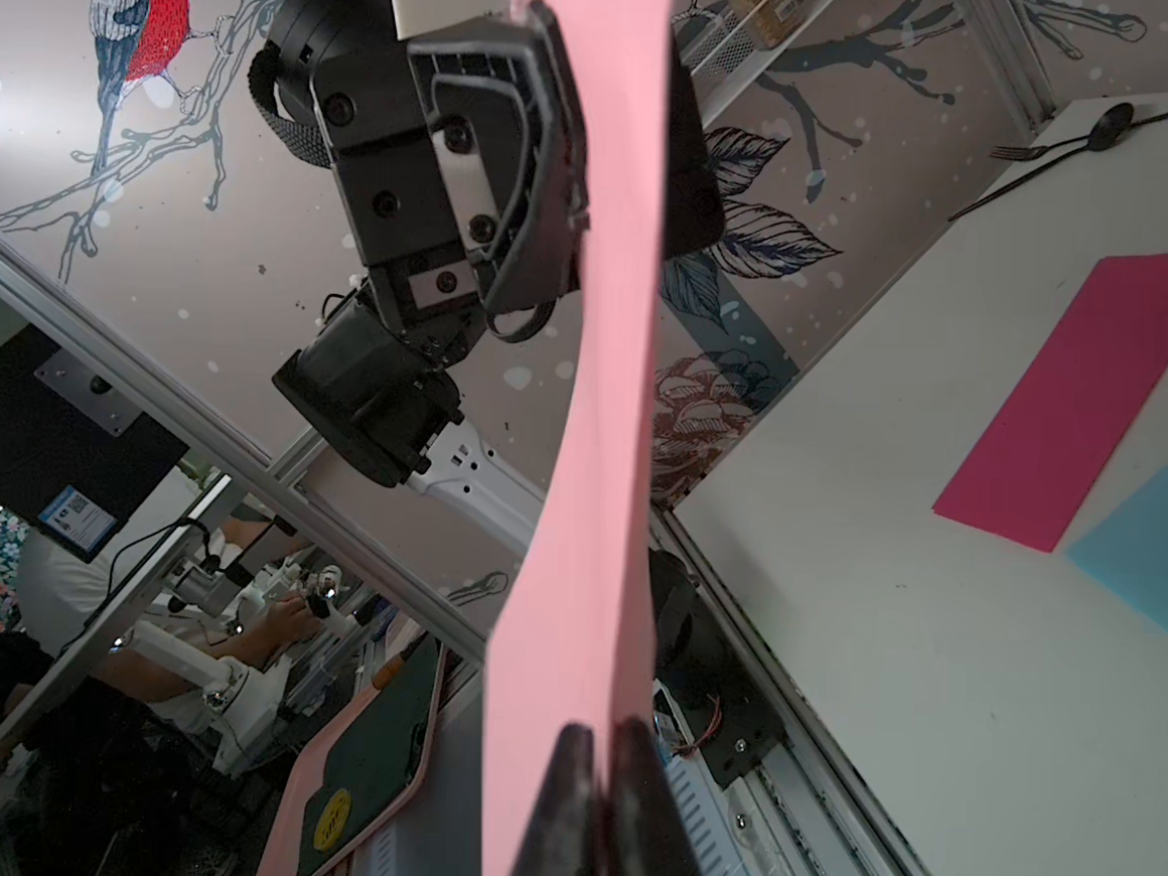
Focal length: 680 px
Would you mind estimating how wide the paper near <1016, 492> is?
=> About 100 mm.
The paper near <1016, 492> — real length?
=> About 295 mm.
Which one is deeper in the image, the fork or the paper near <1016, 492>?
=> The fork.
